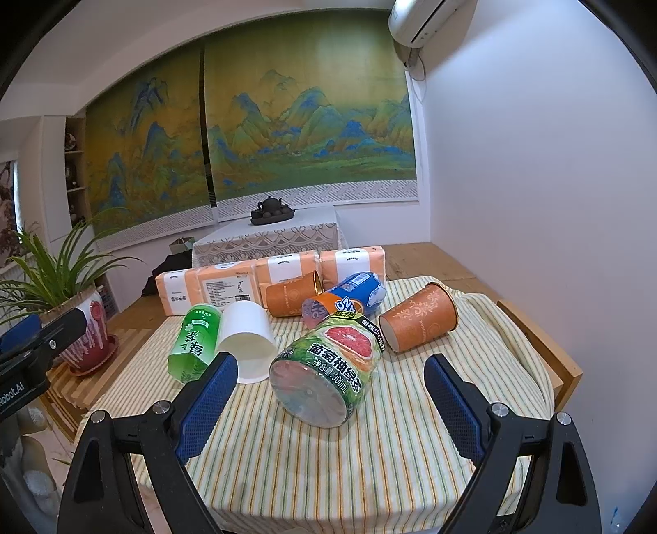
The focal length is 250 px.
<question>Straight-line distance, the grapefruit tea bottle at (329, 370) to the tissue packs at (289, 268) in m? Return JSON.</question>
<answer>{"estimate_m": 0.27}</answer>
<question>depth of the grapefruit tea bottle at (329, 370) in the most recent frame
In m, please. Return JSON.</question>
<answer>{"estimate_m": 0.19}</answer>
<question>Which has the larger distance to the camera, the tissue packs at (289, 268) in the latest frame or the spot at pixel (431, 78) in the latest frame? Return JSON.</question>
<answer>{"estimate": "spot at pixel (431, 78) in the latest frame"}</answer>
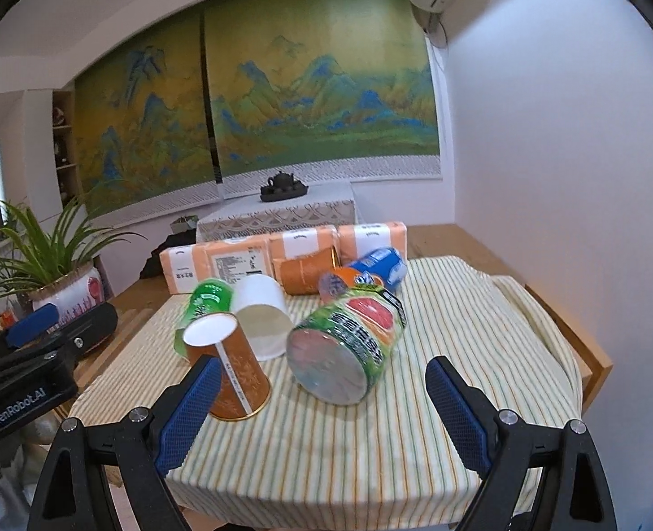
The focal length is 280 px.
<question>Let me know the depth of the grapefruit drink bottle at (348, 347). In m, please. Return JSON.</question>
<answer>{"estimate_m": 0.19}</answer>
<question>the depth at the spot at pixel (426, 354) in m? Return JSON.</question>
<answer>{"estimate_m": 0.27}</answer>
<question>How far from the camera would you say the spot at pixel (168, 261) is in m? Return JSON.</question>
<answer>{"estimate_m": 0.46}</answer>
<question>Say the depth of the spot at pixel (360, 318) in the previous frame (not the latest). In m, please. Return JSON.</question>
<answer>{"estimate_m": 0.25}</answer>
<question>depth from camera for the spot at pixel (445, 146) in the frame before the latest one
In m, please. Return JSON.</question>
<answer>{"estimate_m": 1.26}</answer>
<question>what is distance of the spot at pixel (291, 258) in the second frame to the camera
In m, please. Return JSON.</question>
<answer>{"estimate_m": 0.45}</answer>
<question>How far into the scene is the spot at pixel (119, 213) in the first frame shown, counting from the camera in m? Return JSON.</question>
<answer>{"estimate_m": 1.61}</answer>
